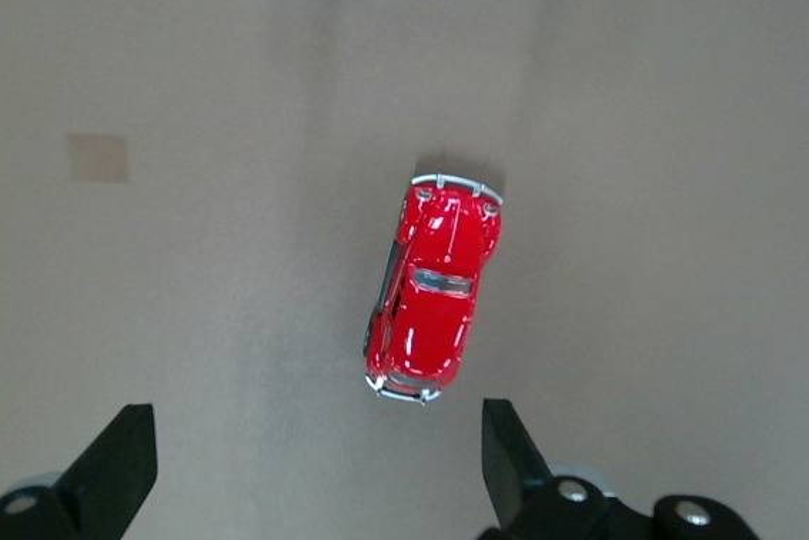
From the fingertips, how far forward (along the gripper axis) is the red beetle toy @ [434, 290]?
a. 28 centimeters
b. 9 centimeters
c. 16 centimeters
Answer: b
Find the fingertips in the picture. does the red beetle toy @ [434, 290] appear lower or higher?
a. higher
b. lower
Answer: a
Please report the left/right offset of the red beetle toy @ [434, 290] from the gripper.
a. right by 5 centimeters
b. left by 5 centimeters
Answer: a
